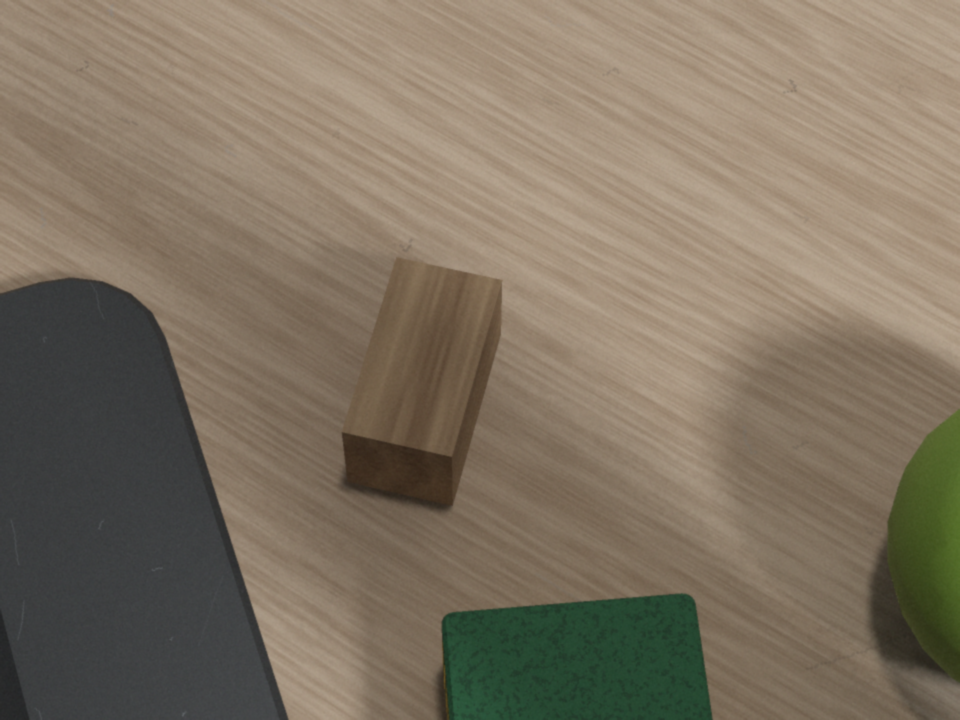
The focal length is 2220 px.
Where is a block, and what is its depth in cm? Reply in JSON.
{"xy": [423, 381], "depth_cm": 51.6}
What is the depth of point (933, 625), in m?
0.47
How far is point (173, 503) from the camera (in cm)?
51.9
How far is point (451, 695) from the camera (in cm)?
47.7
